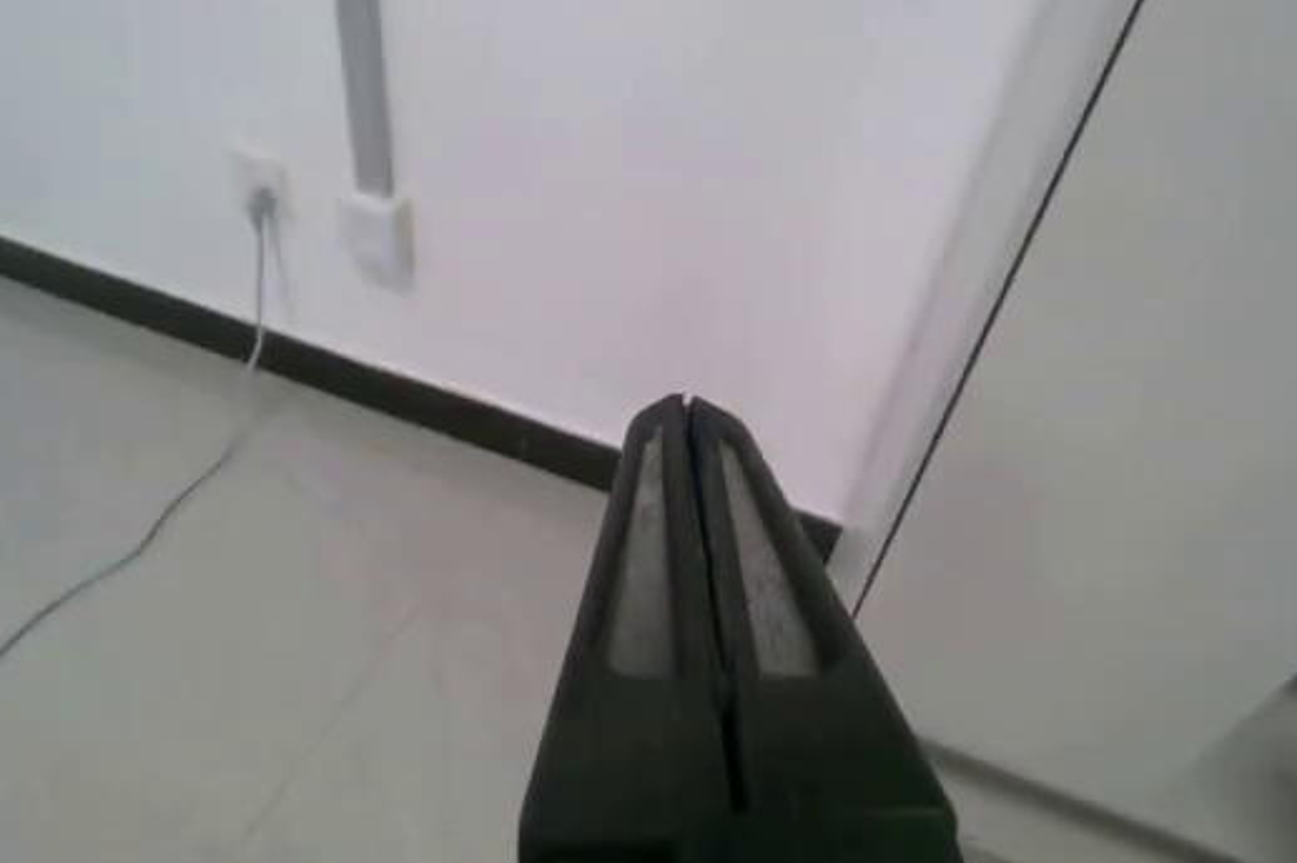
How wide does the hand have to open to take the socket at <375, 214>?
6.1cm.
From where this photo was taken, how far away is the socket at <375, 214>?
73.8cm.
